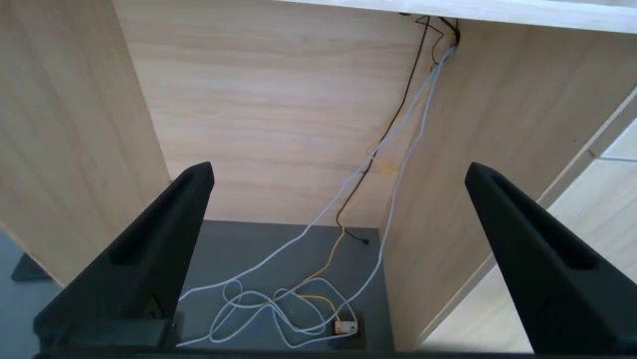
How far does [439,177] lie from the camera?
790 millimetres

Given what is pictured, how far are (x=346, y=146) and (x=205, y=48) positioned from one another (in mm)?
463

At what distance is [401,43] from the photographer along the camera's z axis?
787 mm

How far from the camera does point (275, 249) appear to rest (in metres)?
1.20

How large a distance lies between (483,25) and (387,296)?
833mm

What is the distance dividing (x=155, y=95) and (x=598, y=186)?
0.95 m

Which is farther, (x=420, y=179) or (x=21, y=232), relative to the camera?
(x=420, y=179)

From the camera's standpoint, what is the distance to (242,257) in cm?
117.0

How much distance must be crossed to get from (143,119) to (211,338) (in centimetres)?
66.6

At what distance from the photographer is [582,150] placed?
0.41 meters

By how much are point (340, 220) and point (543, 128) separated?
2.764 ft

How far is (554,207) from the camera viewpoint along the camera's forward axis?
0.47 metres

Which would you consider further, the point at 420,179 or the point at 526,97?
the point at 420,179

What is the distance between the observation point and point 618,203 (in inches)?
17.89

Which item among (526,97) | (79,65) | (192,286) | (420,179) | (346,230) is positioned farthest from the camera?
(346,230)

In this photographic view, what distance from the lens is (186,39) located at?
77.9 cm

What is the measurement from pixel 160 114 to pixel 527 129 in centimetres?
87.1

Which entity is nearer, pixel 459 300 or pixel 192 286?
pixel 459 300

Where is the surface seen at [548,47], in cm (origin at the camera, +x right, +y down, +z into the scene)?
(32.8, -20.4, 47.8)

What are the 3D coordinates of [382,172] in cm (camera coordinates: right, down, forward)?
(20.2, -5.3, 107.4)

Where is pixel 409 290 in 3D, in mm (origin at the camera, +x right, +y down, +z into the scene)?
(252, 286, 941)

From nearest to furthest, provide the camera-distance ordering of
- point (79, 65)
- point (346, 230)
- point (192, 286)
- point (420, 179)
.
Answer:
point (79, 65) < point (420, 179) < point (192, 286) < point (346, 230)

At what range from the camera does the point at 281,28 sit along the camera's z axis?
0.76 m
